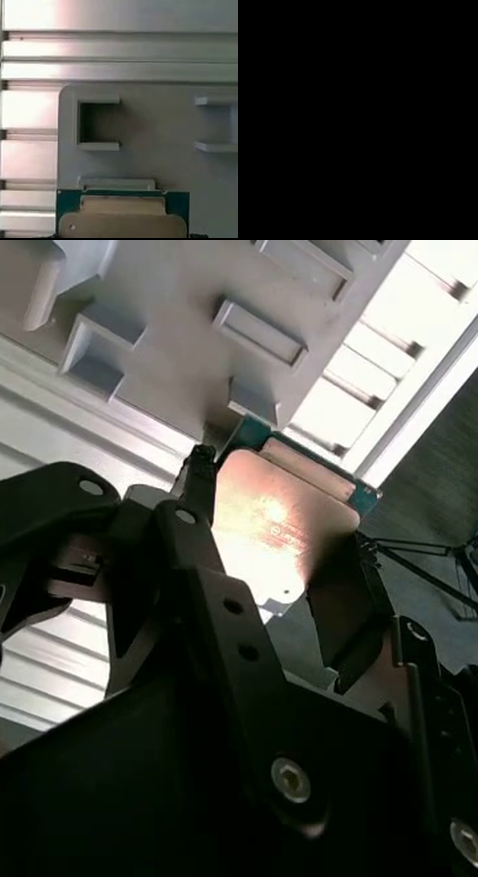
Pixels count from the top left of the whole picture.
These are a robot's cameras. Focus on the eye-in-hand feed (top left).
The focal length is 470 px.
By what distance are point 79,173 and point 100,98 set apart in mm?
70

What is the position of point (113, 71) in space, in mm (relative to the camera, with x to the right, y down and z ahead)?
(-5, -39, 376)

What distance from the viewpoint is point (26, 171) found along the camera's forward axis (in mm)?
377

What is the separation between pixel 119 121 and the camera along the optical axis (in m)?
0.37

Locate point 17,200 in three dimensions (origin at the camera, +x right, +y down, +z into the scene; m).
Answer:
(-0.082, 0.065, 0.377)

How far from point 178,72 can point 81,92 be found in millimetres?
85

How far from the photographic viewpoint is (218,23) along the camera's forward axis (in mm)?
377

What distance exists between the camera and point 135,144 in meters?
0.37

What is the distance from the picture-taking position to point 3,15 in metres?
0.38

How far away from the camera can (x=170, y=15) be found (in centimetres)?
37.6

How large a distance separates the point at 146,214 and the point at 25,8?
0.26 m

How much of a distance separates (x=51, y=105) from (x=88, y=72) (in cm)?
4.0

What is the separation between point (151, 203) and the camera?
170mm

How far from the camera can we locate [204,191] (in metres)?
0.37
